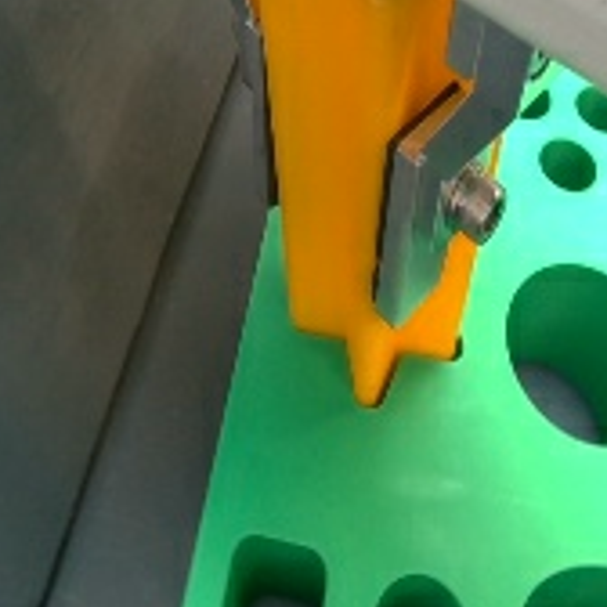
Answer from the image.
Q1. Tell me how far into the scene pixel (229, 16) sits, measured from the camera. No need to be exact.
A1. 32 centimeters

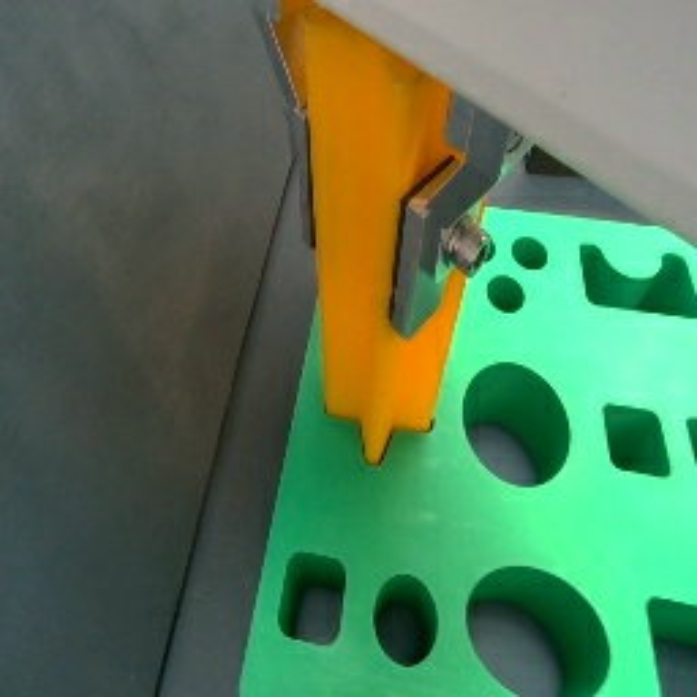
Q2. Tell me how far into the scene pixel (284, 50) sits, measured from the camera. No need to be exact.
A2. 12 centimeters

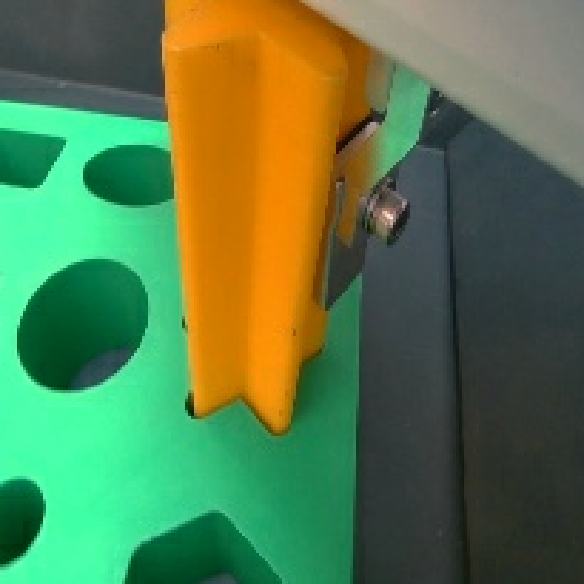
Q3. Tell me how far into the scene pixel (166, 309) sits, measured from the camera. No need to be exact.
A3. 19 centimeters

